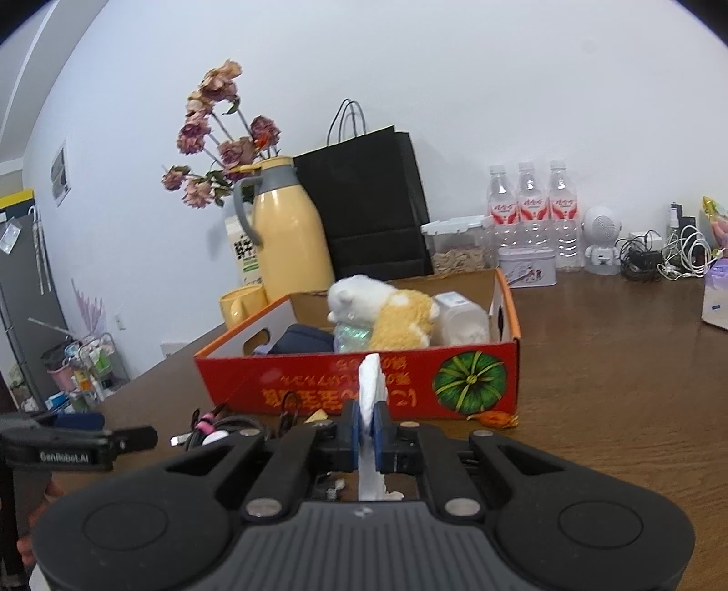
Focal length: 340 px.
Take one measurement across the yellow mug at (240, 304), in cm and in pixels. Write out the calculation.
Actual size: about 9.4 cm
Endpoints: (222, 314), (265, 292)
Size in pixels = sqrt((265 - 222)^2 + (314 - 292)^2) = 48 px
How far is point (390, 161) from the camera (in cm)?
58.0
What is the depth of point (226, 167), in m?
0.60
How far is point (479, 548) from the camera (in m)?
0.04
